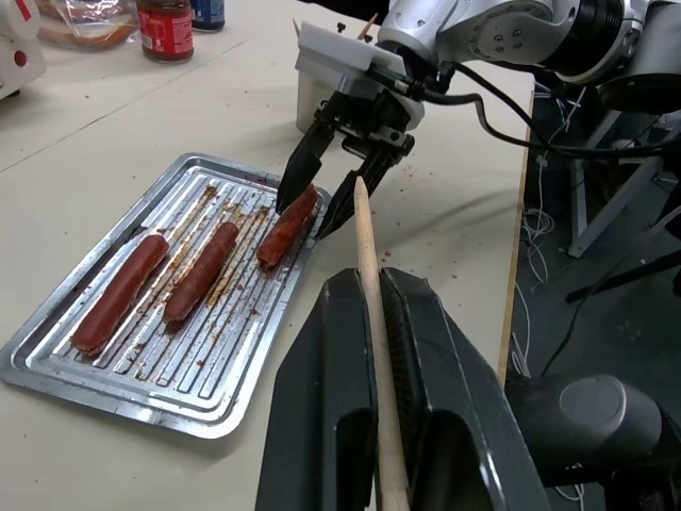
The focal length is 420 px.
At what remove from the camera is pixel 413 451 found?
2.49 inches

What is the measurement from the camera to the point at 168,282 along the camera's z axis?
28.5 cm

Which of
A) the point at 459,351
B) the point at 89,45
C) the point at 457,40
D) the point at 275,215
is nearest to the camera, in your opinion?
the point at 459,351

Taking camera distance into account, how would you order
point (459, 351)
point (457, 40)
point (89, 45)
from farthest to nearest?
1. point (89, 45)
2. point (457, 40)
3. point (459, 351)

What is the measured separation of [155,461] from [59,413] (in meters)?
0.059

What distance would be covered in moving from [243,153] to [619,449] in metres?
0.443

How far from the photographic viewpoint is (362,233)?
0.374 feet

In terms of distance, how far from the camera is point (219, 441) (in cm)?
22.3

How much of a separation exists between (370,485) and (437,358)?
0.022 metres

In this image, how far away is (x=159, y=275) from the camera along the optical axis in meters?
0.289

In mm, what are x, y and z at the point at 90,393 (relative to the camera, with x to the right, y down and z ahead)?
(-132, 73, 225)

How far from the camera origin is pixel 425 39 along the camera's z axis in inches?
10.69

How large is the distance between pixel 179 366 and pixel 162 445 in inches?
1.74

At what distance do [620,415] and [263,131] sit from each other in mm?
445

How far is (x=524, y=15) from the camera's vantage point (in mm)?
266

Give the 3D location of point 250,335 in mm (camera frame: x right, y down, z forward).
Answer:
(-54, 50, 266)

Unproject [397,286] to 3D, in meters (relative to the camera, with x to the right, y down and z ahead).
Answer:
(0.012, 0.006, 0.080)

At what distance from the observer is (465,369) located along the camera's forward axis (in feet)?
0.213

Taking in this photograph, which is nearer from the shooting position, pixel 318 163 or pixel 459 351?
pixel 459 351

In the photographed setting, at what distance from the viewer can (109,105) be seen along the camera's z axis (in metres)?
0.443

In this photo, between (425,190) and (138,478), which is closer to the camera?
(138,478)

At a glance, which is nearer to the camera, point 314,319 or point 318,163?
point 314,319

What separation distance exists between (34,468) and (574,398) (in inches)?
16.96
